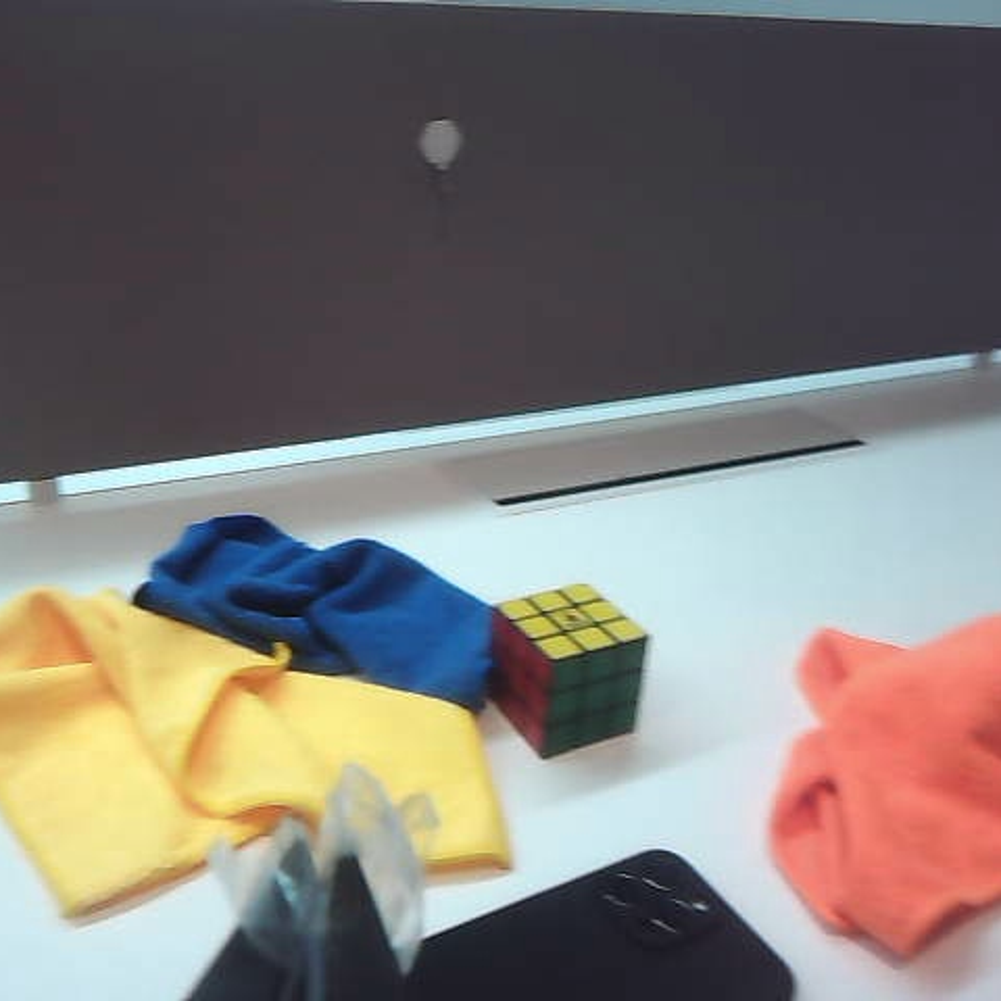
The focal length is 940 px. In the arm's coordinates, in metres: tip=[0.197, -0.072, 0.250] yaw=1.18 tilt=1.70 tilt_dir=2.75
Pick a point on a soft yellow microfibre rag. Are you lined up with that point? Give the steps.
Soft yellow microfibre rag: at (134, 739)
Going straight down, the gripper lands: below the image
Offset right in the image ≈ -0.133 m
Offset up in the image ≈ 0.310 m
Image right, in the arm's axes = (cos(yaw), sin(yaw)) = (cos(1.18), sin(1.18)) = (0.381, 0.925)
Image up, in the arm's axes = (-sin(yaw), cos(yaw)) = (-0.925, 0.381)
Move = offset right × image right + offset up × image up = -0.133 × (0.381, 0.925) + 0.310 × (-0.925, 0.381) = (-0.337, -0.005) m
Target = tip + move = (0.197, -0.072) + (-0.337, -0.005) = (-0.140, -0.077) m
Length of the move = √((-0.337)² + (-0.005)²) = 0.337 m
Lined up (within 0.02 m)? 0.337 ≥ 0.02, so no
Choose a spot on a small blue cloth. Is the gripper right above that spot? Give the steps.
Small blue cloth: at (357, 609)
Going straight down, the gripper lands: below the image
Offset right in the image ≈ -0.029 m
Offset up in the image ≈ 0.404 m
Image right, in the arm's axes = (cos(yaw), sin(yaw)) = (cos(1.18), sin(1.18)) = (0.381, 0.925)
Image up, in the arm's axes = (-sin(yaw), cos(yaw)) = (-0.925, 0.381)
Move = offset right × image right + offset up × image up = -0.029 × (0.381, 0.925) + 0.404 × (-0.925, 0.381) = (-0.385, 0.127) m
Target = tip + move = (0.197, -0.072) + (-0.385, 0.127) = (-0.188, 0.055) m
Length of the move = √((-0.385)² + 0.127²) = 0.405 m
Lined up (within 0.02 m)? 0.405 ≥ 0.02, so no
